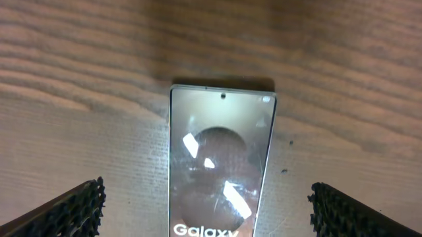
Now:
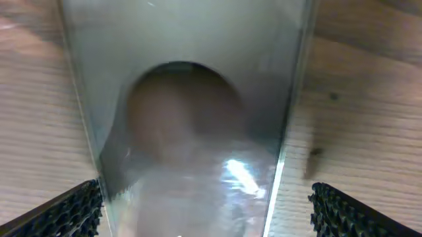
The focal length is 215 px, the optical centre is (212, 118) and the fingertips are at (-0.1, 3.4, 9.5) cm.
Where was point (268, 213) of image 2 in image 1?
[258, 205]
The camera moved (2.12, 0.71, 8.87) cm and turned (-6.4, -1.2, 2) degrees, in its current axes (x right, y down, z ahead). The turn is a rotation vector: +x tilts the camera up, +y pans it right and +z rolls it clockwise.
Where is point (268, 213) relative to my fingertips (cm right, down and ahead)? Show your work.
Match in image 1: (258, 205)
Lens distortion: small
Without the rotation = (258, 205) rotated by (6.4, 1.2, -2) degrees = (263, 177)
Disparity in y = 177 − 213 = -36 px
Pixels from centre = 177 − 118 = 59 px
Depth = (focal length × move down − pixels from centre × move ahead) / disparity = (215 × 0.71 − 59 × 8.87) / (-36) = (152.65 − 523.33) / (-36) = -370.68 / (-36) = 10.3 cm
Right of the camera = (x − centre x) × depth / focal length = (268 − 212) × 10.3 / 215 = 2.7 cm
Down from the camera = (y − centre y) × depth / focal length = (213 − 118) × 10.3 / 215 = 4.6 cm
Offset = (right, down, depth) − fingertips = (2.7, 4.6, 10.3) − (-0.1, 3.4, 9.5) = (2.8, 1.2, 0.8) cm
Between the fingers? maybe
